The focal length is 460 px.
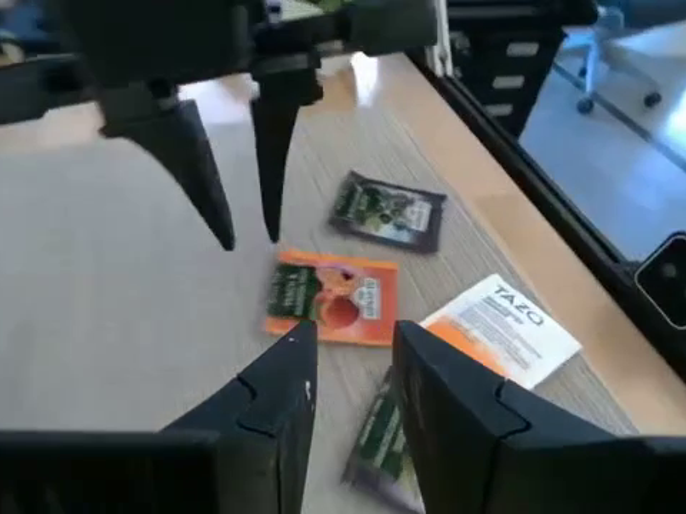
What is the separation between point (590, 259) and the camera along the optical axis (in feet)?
1.044

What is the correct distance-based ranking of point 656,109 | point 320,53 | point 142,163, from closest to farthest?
point 320,53 < point 142,163 < point 656,109

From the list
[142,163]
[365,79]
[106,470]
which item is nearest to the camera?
[106,470]

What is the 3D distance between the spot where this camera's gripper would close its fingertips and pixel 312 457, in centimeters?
12.7

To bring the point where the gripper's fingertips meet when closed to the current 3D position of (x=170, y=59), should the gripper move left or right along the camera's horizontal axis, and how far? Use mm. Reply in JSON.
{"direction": "left", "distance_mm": 53}

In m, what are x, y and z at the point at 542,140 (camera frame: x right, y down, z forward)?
(0.715, -0.419, 1.709)

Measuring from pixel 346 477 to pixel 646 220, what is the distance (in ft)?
5.163

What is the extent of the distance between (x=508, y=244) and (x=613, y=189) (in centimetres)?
146.3

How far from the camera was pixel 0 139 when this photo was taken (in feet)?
1.157

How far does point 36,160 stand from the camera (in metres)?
0.339

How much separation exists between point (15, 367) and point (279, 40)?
0.207 metres

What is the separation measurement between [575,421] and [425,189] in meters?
0.305

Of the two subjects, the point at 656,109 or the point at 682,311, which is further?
the point at 656,109

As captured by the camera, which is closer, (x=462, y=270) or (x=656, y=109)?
(x=462, y=270)

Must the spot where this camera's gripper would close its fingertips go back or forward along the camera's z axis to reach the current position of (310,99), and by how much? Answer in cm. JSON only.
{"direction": "forward", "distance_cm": 7.5}

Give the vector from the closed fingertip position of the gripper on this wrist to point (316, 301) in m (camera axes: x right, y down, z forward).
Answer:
(-0.019, 0.006, 0.157)

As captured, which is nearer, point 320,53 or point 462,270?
point 320,53

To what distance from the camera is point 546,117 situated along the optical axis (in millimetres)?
1824

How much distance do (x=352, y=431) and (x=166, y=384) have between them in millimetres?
96

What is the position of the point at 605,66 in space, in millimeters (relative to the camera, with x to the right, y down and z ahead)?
(1176, -859, 2146)

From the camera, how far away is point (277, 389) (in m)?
0.069

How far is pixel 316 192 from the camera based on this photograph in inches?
13.53

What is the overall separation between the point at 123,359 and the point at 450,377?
0.693 feet

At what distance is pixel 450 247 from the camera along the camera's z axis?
1.038ft

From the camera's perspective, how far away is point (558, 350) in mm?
265

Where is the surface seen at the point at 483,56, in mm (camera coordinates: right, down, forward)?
(171, -245, 576)

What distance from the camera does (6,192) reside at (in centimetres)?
31.2
